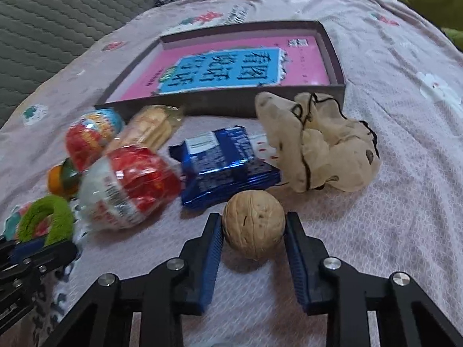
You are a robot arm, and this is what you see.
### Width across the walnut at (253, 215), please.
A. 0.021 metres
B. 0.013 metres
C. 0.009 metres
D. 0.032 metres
D

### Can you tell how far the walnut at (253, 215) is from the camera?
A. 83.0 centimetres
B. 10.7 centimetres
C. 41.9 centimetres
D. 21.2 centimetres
B

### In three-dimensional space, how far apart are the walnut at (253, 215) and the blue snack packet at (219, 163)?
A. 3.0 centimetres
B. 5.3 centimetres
B

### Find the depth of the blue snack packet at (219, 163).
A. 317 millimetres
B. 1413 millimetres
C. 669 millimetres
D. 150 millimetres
D

